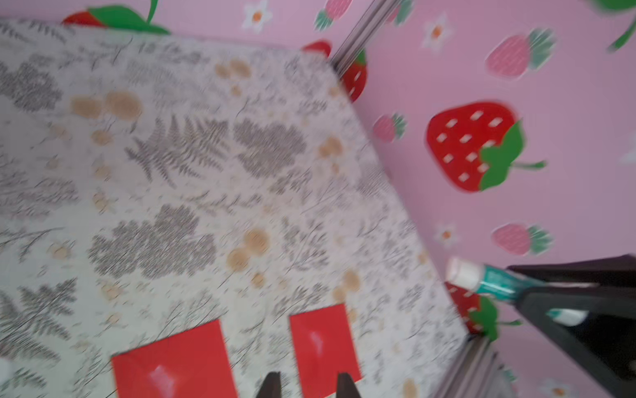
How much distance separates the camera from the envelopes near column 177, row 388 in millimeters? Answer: ~251 mm
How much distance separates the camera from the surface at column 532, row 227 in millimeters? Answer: ~524 mm
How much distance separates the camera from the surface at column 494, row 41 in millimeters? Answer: ~515 mm
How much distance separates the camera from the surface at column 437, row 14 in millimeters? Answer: ~574 mm
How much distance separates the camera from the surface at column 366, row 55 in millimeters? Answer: ~693 mm
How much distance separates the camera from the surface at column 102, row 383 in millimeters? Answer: ~228 mm
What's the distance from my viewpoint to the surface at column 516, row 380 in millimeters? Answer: ~561 mm
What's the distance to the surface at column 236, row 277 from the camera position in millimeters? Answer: ~320 mm
